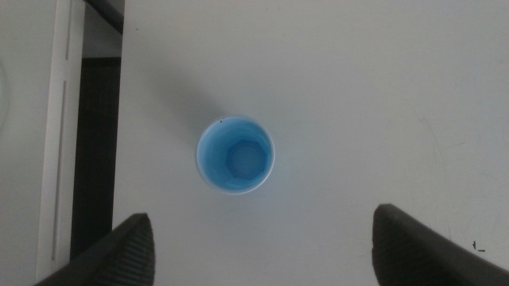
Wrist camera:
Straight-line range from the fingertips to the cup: 274 millimeters.
